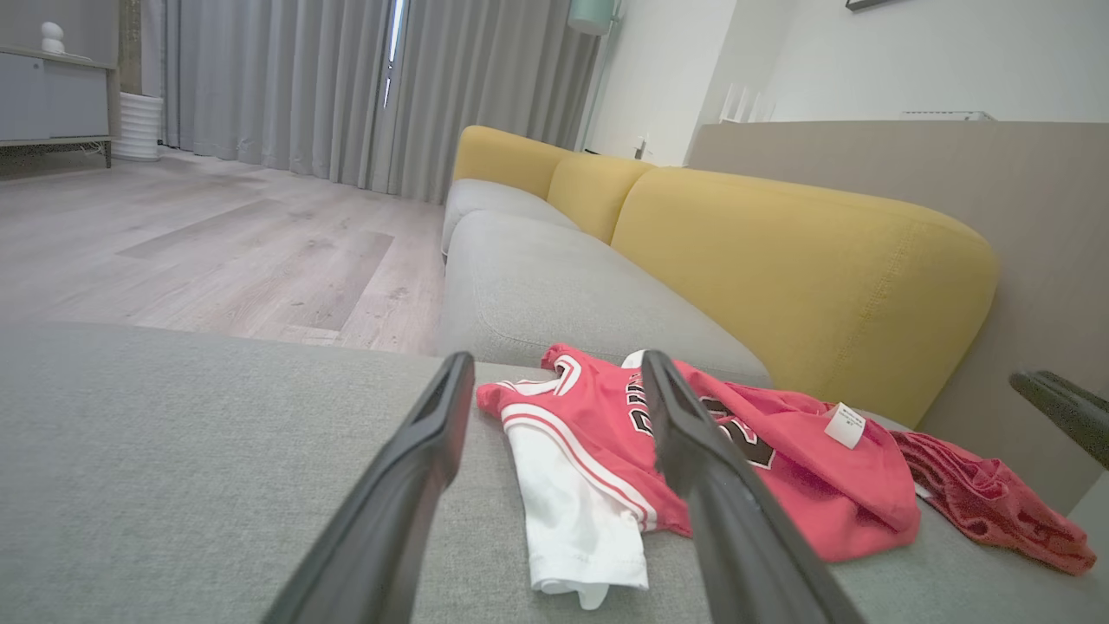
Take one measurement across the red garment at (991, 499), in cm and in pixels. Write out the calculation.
True size ≈ 6.5 cm
Endpoints: (963, 533), (1014, 473)
Size in the image = √((1014 - 963)² + (533 - 473)²) = 79 px
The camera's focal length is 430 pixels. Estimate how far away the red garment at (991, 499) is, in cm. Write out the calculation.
Distance from the camera = focal length × true size / size in the image = 430 × 6.5 / 79 = 35.4 cm
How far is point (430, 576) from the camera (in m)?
0.197
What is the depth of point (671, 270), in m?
1.233
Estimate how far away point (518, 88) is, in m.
3.238
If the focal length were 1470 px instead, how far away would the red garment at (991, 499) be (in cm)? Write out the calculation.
Distance from the camera = focal length × true size / size in the image = 1470 × 6.5 / 79 = 120.9 cm
